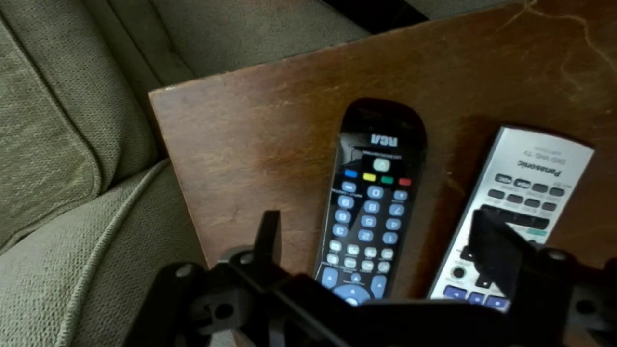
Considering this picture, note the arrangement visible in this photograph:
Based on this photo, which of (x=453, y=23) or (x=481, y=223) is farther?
(x=453, y=23)

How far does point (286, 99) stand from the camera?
0.206 m

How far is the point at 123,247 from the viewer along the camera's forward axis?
1.005ft

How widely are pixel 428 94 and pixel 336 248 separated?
0.342 ft

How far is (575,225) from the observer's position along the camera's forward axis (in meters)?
0.229

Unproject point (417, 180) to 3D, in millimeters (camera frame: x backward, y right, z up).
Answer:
(-192, 58, -3)

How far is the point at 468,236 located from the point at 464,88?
8.6 centimetres

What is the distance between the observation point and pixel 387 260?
205mm

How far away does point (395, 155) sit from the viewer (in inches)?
7.35

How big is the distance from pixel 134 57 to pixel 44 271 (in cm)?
37.0

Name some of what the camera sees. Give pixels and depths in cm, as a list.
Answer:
- black remote (381,144): 18.6 cm
- silver remote (525,169): 19.0 cm

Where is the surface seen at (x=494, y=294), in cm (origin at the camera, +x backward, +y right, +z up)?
(-21.6, 11.3, -7.3)

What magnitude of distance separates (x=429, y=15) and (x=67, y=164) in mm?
668

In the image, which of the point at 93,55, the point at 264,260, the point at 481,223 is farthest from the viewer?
the point at 93,55

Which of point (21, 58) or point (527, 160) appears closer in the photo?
point (527, 160)

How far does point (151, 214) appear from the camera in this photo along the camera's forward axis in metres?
0.359

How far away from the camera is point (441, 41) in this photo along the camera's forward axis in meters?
0.198

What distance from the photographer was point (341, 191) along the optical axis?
195mm
